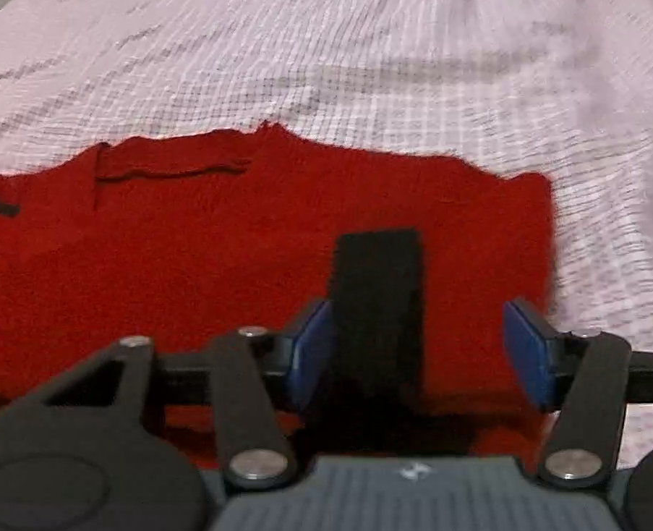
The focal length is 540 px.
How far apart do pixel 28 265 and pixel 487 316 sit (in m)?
0.267

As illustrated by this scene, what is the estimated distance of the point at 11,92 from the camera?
21.64 inches

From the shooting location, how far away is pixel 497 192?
10.90 inches

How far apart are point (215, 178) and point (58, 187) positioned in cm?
13.5

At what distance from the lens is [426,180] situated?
30.4 cm

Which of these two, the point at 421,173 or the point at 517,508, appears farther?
the point at 421,173

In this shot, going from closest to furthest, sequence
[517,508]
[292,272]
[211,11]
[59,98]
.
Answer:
[517,508] < [292,272] < [59,98] < [211,11]

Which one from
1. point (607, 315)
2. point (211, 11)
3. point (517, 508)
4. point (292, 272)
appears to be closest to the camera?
point (517, 508)

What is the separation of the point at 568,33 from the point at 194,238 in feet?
1.182

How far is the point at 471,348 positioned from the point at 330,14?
0.426 meters

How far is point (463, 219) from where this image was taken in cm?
26.8

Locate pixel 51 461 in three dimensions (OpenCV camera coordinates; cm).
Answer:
(-3.6, 2.6, 6.0)

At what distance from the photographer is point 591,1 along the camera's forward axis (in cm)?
46.5

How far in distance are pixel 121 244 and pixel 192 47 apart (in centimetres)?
31.2

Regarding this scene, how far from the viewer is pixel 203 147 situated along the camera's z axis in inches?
14.51

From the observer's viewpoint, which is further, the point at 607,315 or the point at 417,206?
the point at 417,206

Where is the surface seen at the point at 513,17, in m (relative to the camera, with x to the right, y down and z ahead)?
(0.170, -0.230, 0.444)

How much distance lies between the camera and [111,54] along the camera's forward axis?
56.9cm

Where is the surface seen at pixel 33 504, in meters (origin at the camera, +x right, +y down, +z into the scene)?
(-0.035, 0.029, 0.053)

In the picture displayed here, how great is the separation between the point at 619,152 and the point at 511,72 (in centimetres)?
13.4

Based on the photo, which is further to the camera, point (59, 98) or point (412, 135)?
point (59, 98)

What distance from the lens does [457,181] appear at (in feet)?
0.980

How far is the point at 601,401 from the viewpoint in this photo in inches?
2.78
